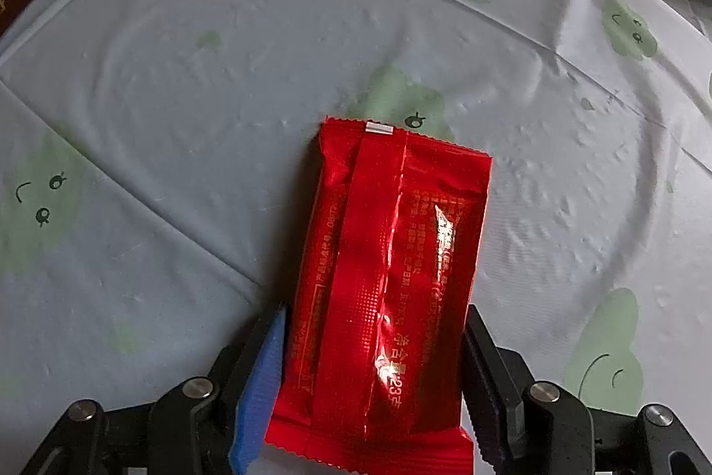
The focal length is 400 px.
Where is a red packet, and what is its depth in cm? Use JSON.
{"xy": [394, 293], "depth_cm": 11.2}
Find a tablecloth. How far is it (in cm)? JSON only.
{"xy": [177, 75], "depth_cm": 15.1}
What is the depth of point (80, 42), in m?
0.152
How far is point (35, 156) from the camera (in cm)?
12.7
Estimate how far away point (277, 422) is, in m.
0.100
